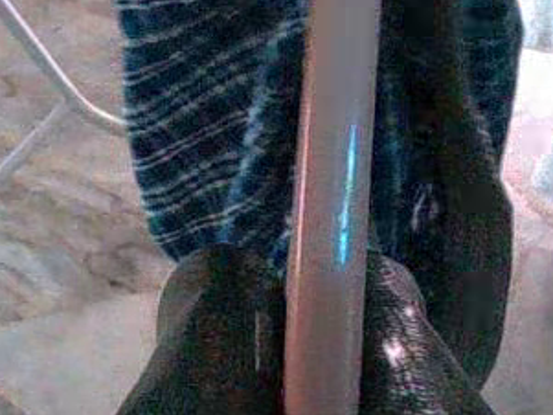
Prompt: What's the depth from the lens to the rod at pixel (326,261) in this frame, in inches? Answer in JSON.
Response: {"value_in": 2.6}

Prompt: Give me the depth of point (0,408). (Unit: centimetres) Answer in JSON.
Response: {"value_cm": 81.4}

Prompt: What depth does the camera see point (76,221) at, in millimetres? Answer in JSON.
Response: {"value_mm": 980}

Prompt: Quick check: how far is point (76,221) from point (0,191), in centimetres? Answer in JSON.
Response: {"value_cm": 13.3}

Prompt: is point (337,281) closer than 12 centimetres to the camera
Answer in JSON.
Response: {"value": true}

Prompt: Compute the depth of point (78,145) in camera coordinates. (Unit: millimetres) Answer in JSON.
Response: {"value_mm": 1074}

